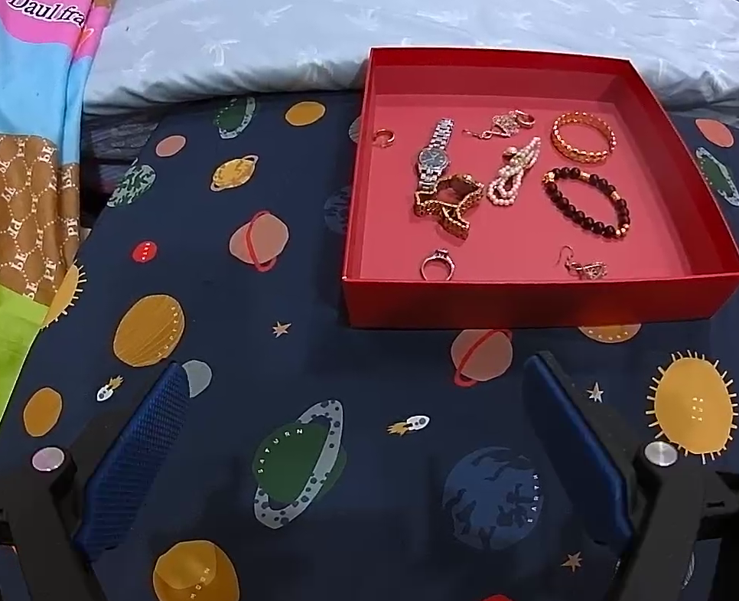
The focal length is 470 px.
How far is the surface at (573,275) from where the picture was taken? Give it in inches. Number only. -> 11.1
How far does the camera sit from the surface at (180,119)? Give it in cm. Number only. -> 40.5
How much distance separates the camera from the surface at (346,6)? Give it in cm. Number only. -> 42.5
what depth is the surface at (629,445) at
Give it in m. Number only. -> 0.079
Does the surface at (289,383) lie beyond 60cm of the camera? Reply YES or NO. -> NO
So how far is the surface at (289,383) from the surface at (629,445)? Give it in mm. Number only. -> 201
